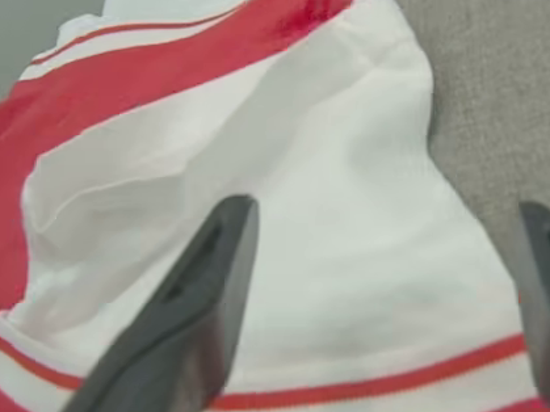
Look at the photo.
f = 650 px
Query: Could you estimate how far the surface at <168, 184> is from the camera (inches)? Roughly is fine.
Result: The camera is 7in from the surface at <168, 184>.
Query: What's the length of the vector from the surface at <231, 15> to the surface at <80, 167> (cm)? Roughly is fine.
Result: 9cm or so.
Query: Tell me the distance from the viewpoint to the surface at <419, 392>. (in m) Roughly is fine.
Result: Maybe 0.13m.
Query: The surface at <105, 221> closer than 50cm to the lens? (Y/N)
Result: Y
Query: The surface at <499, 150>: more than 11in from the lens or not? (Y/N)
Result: N
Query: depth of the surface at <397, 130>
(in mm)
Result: The surface at <397, 130> sits about 170mm away.
